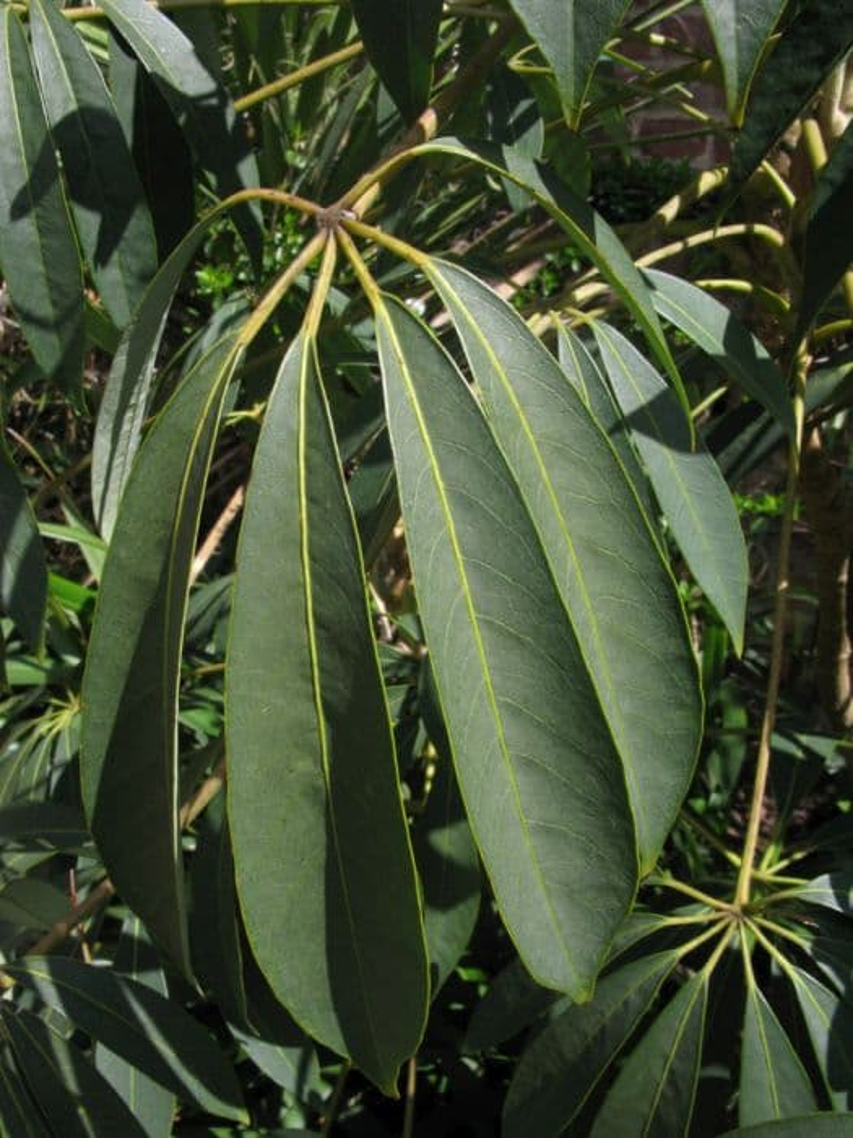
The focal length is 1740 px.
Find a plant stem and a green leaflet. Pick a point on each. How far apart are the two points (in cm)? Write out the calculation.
Plant stem: pixel (779, 642), depth ≈ 64.0 cm
Green leaflet: pixel (317, 751), depth ≈ 42.9 cm
Gap in the image plane ≈ 15.8 cm
Depth gap = 64.0 − 42.9 = 21.1 cm
Distance = √(gap in the image plane² + depth gap²) = √(15.8² + 21.1²) = 26.4 cm
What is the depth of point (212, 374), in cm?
45.8
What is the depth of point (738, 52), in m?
0.431
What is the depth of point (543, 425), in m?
0.464
